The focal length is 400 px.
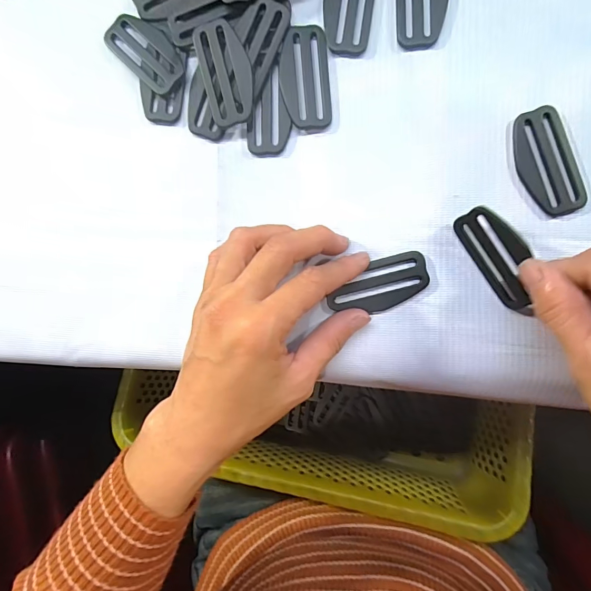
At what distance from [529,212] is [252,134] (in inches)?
6.48

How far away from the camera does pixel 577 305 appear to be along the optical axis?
180 millimetres

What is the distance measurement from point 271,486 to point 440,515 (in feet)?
0.443

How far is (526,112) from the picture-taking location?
0.718 feet

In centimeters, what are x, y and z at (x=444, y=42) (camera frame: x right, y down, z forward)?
(8.5, -14.3, 22.6)

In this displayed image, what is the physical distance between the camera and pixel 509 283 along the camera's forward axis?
0.707 feet

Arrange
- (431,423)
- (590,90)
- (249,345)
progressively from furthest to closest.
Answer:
(431,423), (590,90), (249,345)

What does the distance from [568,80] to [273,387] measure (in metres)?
0.231

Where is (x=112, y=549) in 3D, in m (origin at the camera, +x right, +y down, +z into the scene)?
(-0.096, 0.133, 0.209)

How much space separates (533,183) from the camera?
0.220 m

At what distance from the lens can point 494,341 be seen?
0.224 meters

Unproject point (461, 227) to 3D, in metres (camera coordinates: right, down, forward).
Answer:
(0.092, -0.038, 0.221)

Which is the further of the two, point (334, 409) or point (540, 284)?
point (334, 409)

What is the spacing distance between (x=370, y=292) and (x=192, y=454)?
0.426 feet

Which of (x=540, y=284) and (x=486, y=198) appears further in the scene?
(x=486, y=198)

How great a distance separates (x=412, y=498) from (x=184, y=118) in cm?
33.6

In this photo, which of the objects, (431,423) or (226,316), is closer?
(226,316)

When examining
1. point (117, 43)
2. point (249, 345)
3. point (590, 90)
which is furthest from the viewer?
point (117, 43)

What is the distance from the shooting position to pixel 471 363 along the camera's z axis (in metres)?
0.226

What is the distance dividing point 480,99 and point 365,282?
121 millimetres

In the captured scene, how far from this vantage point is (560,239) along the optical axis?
0.721ft

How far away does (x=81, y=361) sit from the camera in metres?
0.261

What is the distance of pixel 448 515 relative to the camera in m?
0.314
